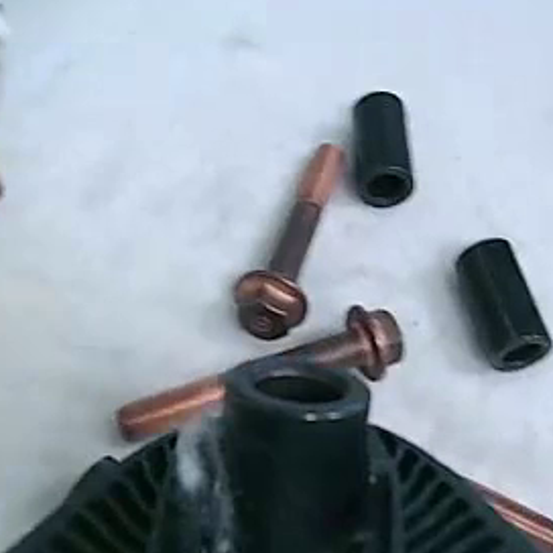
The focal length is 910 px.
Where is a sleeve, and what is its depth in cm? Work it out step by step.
Position in the image: (295, 427)
Opposite edges: (210, 510), (362, 510)
Apparent span = 362 - 210 = 152 px
Real span ≈ 2.1 cm
Distance from the camera = focal length * real span / apparent span = 910 * 2.1 / 152 = 12.6 cm
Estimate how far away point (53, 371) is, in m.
0.235
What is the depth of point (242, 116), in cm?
30.4
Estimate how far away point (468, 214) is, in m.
0.299
